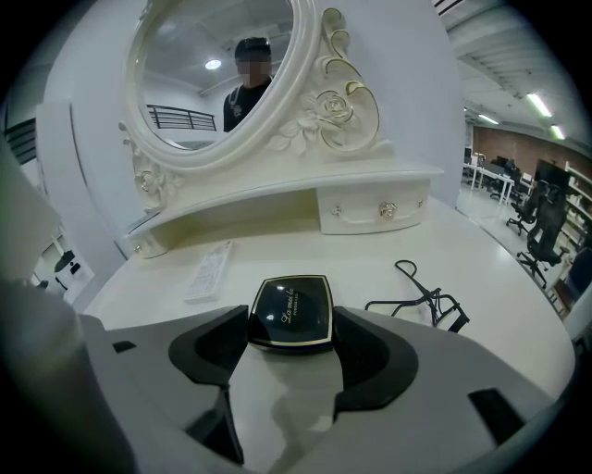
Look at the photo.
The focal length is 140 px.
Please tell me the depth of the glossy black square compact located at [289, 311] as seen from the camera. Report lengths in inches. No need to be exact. 4 in.
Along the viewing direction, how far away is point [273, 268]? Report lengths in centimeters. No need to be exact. 18 cm.
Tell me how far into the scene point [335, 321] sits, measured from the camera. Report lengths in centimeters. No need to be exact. 9 cm.
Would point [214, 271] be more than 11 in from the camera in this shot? No.
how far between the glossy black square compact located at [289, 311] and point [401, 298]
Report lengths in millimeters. 103 mm.
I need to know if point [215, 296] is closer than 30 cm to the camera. Yes.
